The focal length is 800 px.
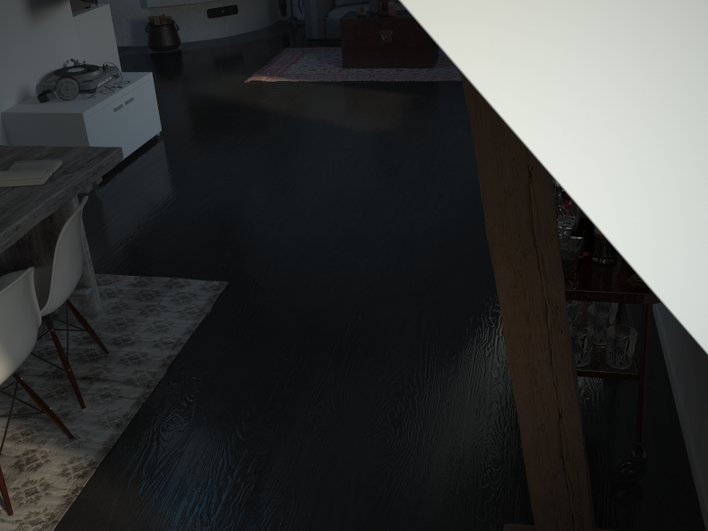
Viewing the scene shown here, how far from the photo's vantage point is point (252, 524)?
2.60 metres

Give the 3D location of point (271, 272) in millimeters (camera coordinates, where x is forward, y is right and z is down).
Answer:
(4146, -428, 37)

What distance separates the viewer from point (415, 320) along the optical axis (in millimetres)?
3653

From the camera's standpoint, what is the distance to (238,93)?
7332mm

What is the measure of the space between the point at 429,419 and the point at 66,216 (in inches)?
73.5

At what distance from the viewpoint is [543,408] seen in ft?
6.42

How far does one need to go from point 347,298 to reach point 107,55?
156 inches

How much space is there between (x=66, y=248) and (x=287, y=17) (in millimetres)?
8196

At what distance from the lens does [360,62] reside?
311 inches

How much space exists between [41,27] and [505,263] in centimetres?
500

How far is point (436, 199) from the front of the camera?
487cm

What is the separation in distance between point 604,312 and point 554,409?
0.85 meters

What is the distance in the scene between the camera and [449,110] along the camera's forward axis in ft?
21.3

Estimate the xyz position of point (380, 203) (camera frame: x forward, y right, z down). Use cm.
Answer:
(487, 16, -38)

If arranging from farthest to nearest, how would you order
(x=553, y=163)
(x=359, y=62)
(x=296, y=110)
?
(x=359, y=62), (x=296, y=110), (x=553, y=163)

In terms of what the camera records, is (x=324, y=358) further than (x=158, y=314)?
No

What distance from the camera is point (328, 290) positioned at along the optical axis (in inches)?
155

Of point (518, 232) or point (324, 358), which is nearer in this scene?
point (518, 232)

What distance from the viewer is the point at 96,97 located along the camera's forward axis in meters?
5.53

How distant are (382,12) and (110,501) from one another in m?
6.11

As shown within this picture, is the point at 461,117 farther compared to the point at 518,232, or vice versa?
the point at 461,117

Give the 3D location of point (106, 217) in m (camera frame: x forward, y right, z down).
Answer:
(4.91, -1.53, -0.29)

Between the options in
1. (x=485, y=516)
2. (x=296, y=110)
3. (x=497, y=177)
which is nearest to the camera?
(x=497, y=177)
